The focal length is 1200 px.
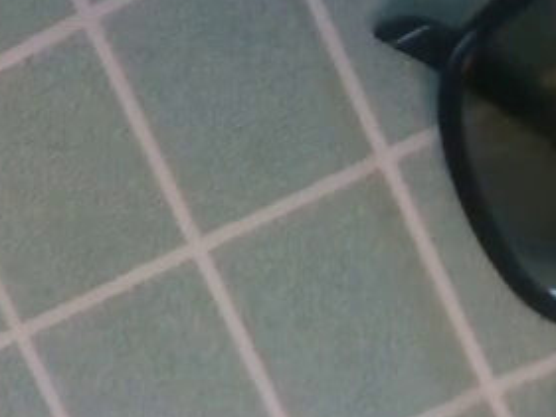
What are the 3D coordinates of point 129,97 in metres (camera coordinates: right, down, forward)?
(-0.030, -0.022, 0.242)

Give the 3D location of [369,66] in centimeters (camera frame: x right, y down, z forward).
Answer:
(1.8, -2.8, 23.9)

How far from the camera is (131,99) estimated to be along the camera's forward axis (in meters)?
0.242

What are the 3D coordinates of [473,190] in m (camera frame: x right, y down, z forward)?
(0.038, -0.003, 0.237)

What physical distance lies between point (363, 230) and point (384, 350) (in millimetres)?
25

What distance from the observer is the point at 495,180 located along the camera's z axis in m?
0.237

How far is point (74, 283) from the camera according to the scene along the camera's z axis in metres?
0.246

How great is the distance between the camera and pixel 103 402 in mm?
247

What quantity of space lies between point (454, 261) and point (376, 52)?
0.144ft

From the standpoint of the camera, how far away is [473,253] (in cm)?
23.9

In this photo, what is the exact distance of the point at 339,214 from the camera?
0.790 feet

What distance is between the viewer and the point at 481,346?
0.240 m

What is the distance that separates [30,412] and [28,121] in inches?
2.39

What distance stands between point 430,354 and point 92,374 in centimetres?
7.0

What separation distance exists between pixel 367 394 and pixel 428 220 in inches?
1.47

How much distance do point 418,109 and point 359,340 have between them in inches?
1.86

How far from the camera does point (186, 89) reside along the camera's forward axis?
241 millimetres

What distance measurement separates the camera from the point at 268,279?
0.243 metres
